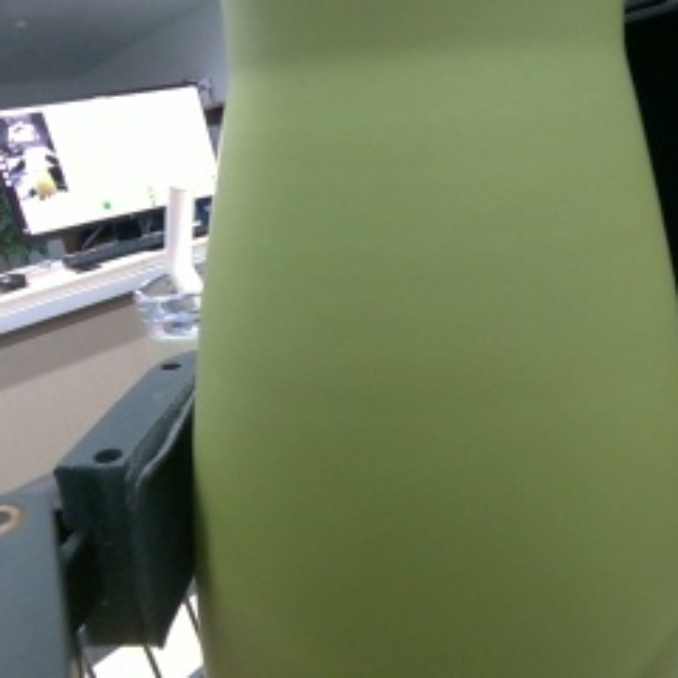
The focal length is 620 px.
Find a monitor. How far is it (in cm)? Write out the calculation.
Pixel: (94, 153)
Opposite edges: (93, 97), (110, 223)
Apparent size = √((110 − 93)² + (223 − 97)²) = 127 px
Physical size ≈ 36.3 cm
Distance = focal length × physical size ÷ apparent size = 620 × 36.3 ÷ 127 = 177.2 cm
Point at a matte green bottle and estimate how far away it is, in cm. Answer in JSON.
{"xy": [447, 481], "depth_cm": 6.0}
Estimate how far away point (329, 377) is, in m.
0.06
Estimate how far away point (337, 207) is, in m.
0.06
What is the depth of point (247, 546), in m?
0.07
